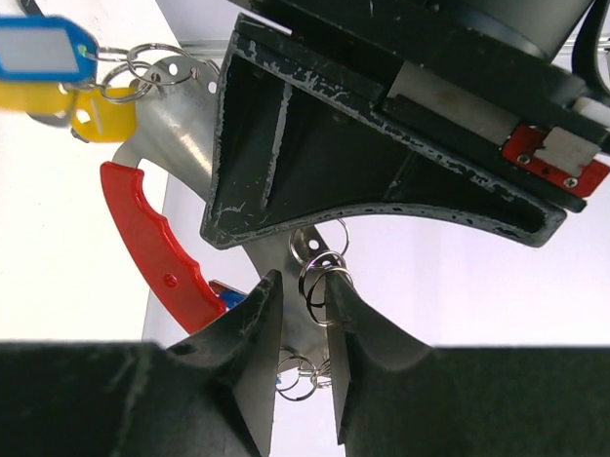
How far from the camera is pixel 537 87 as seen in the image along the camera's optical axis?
7.5 centimetres

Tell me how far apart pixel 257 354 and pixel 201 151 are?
9.7cm

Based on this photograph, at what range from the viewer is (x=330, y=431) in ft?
2.22

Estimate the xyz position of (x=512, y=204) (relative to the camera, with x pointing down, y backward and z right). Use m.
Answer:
(-0.006, -0.088, 0.048)

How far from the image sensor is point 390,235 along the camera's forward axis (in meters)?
0.76

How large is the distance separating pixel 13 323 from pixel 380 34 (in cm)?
50.6

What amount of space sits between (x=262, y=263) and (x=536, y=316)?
2.379ft

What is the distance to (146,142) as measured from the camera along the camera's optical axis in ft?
0.50

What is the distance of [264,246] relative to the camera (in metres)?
0.15

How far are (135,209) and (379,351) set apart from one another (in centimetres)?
13.1

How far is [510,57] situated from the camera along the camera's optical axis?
0.245ft

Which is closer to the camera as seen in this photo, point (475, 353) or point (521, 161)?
point (475, 353)

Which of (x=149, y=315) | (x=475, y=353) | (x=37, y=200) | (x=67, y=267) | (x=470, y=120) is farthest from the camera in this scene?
(x=149, y=315)

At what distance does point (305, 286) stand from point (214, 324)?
6.7 centimetres

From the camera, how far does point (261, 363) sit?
0.08 m

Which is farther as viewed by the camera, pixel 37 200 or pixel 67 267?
pixel 67 267

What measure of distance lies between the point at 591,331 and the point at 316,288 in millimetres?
771

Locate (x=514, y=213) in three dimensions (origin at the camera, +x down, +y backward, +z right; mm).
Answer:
(-3, -90, 50)

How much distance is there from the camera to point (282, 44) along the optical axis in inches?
3.93

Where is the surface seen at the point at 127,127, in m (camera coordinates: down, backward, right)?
(-0.041, -0.152, -0.071)

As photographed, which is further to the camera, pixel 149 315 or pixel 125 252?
pixel 149 315

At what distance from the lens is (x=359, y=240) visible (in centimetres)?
75.8

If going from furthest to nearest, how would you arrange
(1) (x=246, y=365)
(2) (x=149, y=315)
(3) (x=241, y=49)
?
(2) (x=149, y=315) → (3) (x=241, y=49) → (1) (x=246, y=365)
